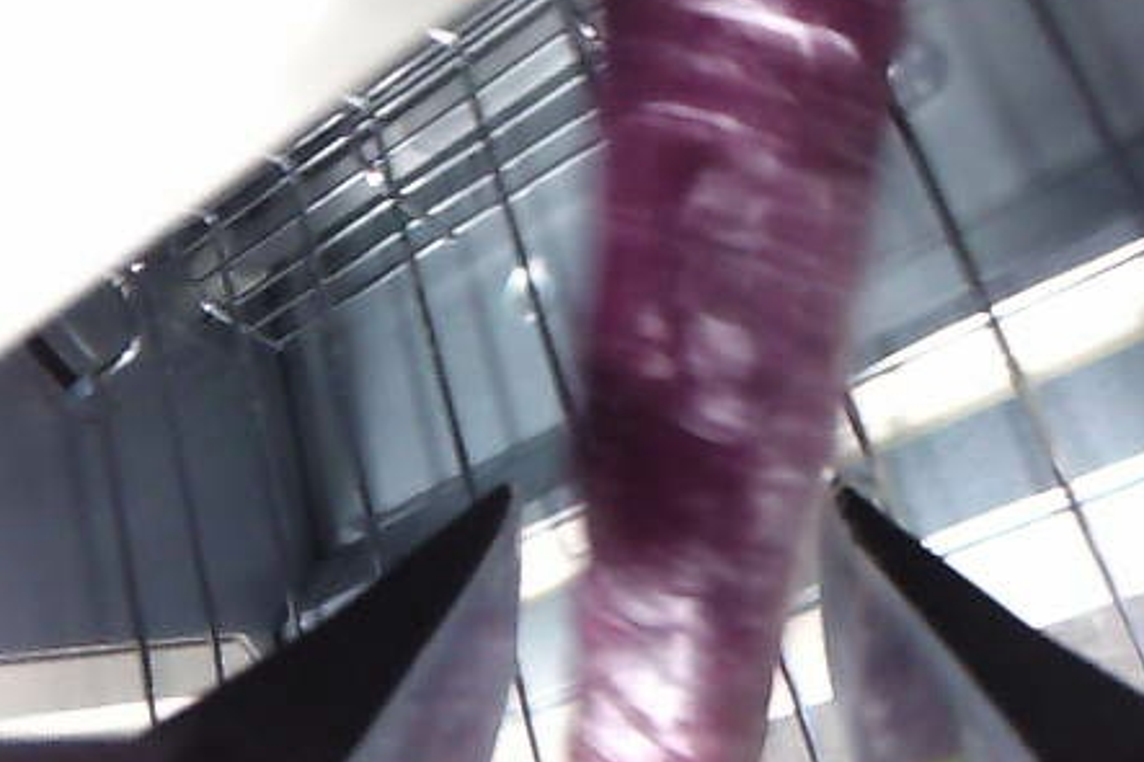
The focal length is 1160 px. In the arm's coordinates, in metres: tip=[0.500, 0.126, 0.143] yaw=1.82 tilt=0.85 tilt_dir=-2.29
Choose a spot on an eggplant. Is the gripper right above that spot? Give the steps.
Eggplant: pixel (739, 319)
Where the gripper would land: (689, 515)
Offset right in the image ≈ 0.009 m
Offset up in the image ≈ 0.022 m
Image right, in the arm's axes = (cos(yaw), sin(yaw)) = (cos(1.82), sin(1.82)) = (-0.247, 0.969)
Image up, in the arm's axes = (-sin(yaw), cos(yaw)) = (-0.969, -0.247)
Move = offset right · image right + offset up · image up = 0.009 · (-0.247, 0.969) + 0.022 · (-0.969, -0.247) = (-0.024, 0.003) m
New position = tip + move = (0.500, 0.126) + (-0.024, 0.003) = (0.476, 0.129) m
Distance to move = √((-0.024)² + 0.003²) = 0.024 m
Lined up (within 0.02 m)? 0.024 ≥ 0.02, so no
